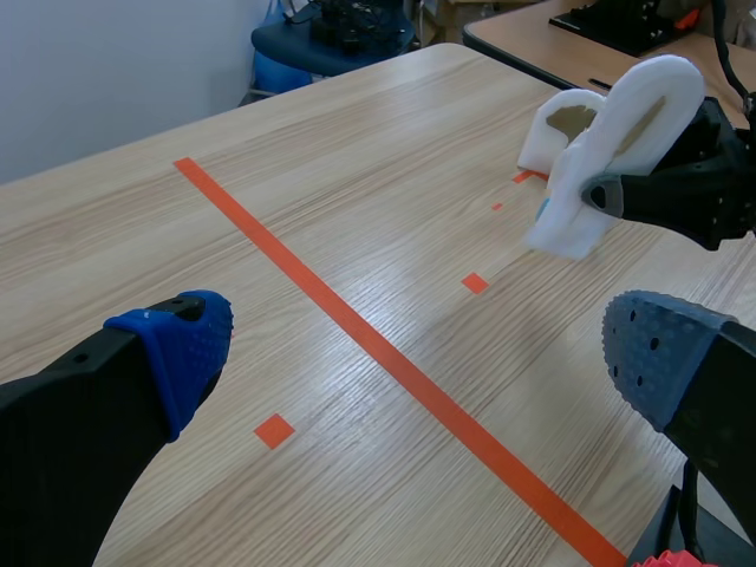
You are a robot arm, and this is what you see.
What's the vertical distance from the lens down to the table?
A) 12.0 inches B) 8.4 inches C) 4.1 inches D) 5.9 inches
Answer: A
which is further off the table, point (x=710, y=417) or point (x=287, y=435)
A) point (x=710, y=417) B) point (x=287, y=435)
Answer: A
